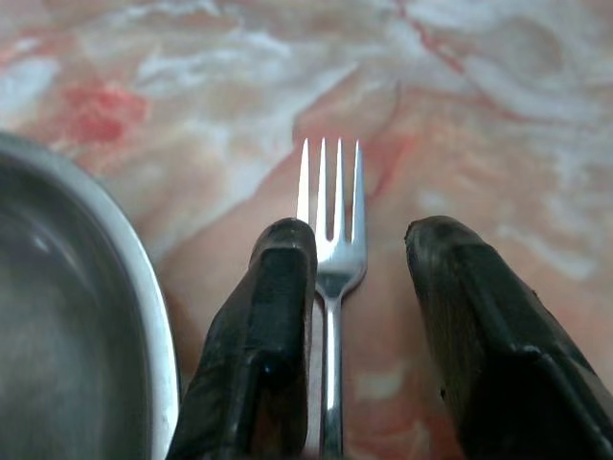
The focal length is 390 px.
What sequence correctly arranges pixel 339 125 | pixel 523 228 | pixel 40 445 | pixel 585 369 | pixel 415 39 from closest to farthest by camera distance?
pixel 585 369 < pixel 40 445 < pixel 523 228 < pixel 339 125 < pixel 415 39

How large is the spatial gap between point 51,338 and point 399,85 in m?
0.170

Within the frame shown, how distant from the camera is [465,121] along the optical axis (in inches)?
6.62

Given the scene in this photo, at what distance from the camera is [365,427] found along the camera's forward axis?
3.80 inches

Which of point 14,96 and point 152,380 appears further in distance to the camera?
point 14,96

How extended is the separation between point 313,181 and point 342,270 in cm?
4.1

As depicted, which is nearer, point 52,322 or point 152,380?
point 152,380

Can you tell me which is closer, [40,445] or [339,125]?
[40,445]

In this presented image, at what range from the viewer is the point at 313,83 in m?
0.182

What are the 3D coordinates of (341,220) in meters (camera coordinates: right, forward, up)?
(0.011, 0.131, 0.003)

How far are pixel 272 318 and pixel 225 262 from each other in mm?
65

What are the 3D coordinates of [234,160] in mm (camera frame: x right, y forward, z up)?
(-29, 151, 27)

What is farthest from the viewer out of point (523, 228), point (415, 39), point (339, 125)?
point (415, 39)

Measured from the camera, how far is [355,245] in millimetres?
125

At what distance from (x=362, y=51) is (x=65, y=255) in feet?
0.543

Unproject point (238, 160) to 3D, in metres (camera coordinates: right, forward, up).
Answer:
(-0.027, 0.151, 0.027)

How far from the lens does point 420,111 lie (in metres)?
0.171

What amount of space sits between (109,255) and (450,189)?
0.380 feet

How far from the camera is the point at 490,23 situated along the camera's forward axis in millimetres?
218

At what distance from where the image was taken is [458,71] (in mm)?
190

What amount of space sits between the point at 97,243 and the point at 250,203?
0.178 ft

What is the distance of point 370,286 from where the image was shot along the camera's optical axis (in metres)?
0.119

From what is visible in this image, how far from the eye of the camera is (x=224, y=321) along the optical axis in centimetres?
6.8
